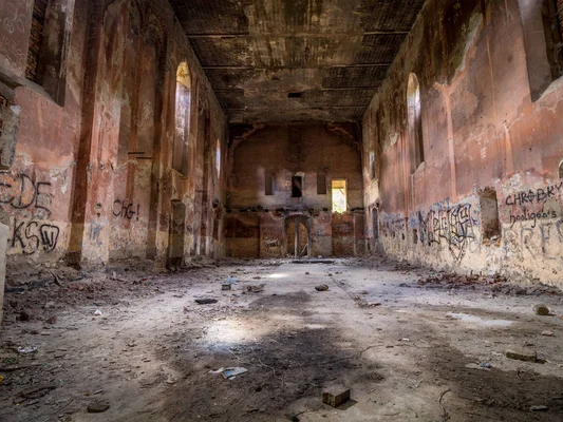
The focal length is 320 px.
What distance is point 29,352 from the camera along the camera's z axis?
2.44 m

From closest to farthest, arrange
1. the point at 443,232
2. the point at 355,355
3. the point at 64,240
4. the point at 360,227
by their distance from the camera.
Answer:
the point at 355,355
the point at 64,240
the point at 443,232
the point at 360,227

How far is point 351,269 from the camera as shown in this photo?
1060 centimetres

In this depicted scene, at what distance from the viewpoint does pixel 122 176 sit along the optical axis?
23.6 ft

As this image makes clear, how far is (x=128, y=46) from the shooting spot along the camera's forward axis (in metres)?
7.26

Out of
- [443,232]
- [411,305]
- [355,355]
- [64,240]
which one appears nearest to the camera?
[355,355]

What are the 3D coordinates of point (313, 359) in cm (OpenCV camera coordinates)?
(23, 105, 224)

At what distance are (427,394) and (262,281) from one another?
5778 millimetres

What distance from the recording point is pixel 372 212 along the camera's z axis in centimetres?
1637

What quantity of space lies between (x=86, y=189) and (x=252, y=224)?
43.3ft

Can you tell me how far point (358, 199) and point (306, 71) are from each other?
27.1ft

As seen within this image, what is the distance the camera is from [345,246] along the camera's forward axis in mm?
18319

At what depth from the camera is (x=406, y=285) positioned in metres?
6.33

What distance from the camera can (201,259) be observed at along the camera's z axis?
12204mm

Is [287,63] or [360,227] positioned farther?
[360,227]

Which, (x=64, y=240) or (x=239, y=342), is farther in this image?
(x=64, y=240)

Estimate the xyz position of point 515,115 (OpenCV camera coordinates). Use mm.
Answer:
(4106, -1672, 5437)

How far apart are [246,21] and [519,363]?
10.9m

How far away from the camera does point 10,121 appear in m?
2.24

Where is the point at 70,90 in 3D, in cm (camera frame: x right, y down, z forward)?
(-358, -206, 551)

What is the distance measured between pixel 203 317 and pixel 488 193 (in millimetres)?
5996

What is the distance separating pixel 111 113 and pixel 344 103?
12343mm

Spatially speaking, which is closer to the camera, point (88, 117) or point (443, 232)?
point (88, 117)
